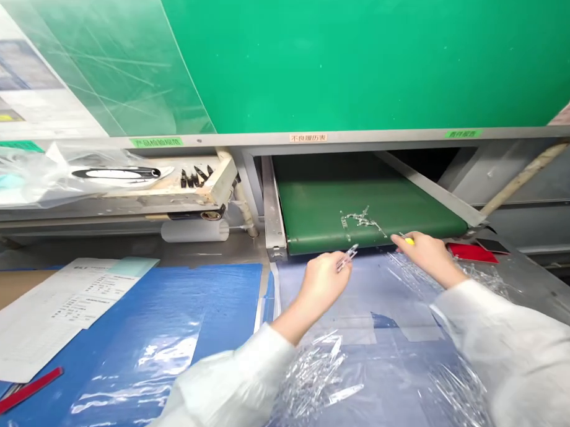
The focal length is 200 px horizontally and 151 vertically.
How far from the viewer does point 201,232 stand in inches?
23.14

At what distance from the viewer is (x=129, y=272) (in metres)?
0.547

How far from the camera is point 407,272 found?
463mm

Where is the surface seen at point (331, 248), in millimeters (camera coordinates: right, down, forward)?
(102, 100, 412)

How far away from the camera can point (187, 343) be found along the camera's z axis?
1.238ft

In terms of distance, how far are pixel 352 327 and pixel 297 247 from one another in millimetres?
233

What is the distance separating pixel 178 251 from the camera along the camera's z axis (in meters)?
0.613

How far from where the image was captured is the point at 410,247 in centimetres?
32.1

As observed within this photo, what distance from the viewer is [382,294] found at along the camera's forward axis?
41.6 centimetres

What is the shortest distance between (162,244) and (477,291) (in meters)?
0.762

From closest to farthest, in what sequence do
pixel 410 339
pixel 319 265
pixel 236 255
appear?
pixel 319 265 < pixel 410 339 < pixel 236 255

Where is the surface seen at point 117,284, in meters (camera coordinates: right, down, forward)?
(-0.421, 0.239, 0.516)

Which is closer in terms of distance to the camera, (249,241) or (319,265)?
(319,265)

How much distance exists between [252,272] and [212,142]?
1.320 feet

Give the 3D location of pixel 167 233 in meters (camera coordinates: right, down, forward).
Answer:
(-0.334, 0.078, 0.586)

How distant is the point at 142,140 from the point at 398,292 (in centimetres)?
66.2

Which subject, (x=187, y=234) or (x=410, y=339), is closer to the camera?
(x=410, y=339)

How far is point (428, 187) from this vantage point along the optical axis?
526 mm

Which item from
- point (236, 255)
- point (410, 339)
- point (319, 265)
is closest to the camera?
point (319, 265)

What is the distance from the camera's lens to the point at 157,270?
0.551 metres

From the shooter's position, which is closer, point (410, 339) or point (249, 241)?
point (410, 339)

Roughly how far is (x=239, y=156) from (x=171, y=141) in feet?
0.448

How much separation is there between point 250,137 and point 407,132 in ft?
0.976
